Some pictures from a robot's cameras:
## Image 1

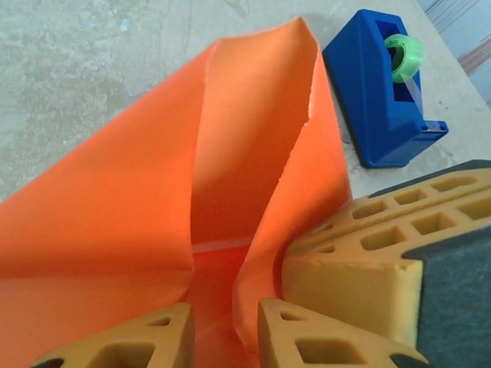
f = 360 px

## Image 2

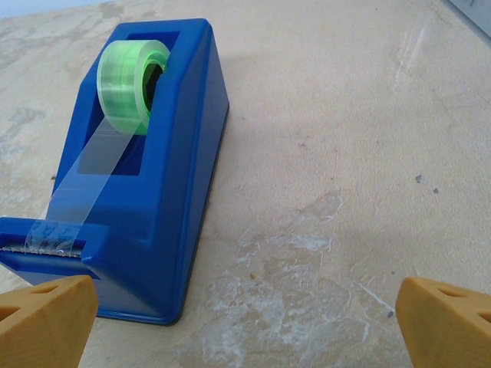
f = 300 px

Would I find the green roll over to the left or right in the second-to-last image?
right
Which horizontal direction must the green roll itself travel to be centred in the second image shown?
right
